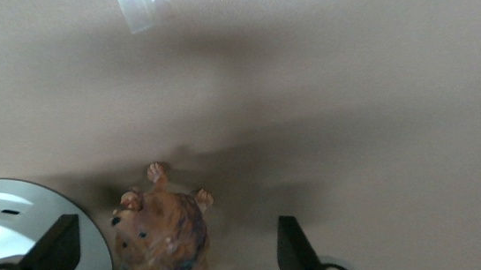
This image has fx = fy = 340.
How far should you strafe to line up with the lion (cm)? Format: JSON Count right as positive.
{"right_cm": -0.3}

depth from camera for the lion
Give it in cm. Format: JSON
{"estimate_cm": 12.2}

